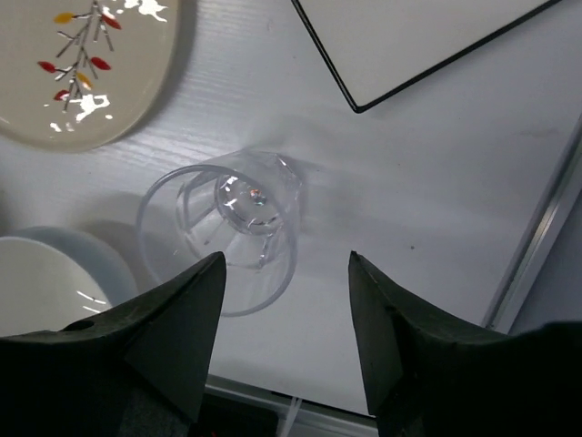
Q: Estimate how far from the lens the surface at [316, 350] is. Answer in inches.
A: 12.1 in or so.
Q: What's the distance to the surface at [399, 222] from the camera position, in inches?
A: Depth: 10.0 in.
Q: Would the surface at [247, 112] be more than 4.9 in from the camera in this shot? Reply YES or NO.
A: YES.
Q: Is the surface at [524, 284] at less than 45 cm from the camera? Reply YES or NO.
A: YES.
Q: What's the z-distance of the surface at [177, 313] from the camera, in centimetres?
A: Somewhere near 9.3 cm.
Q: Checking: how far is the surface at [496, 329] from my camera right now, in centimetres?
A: Looks like 27.9 cm.
